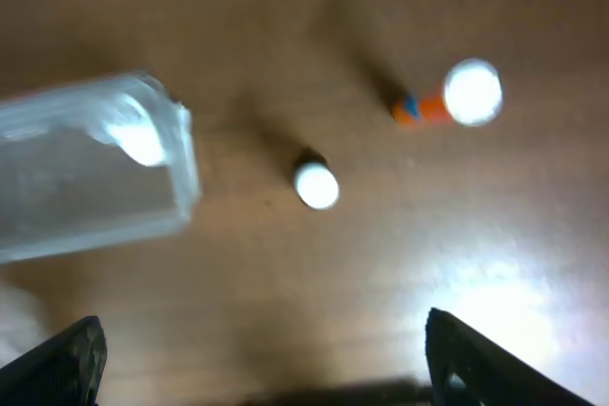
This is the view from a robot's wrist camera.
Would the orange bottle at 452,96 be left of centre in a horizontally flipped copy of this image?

yes

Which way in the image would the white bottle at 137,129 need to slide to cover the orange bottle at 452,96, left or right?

right

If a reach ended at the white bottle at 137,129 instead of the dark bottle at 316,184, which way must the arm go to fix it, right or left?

right

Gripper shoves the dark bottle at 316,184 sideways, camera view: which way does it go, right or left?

right

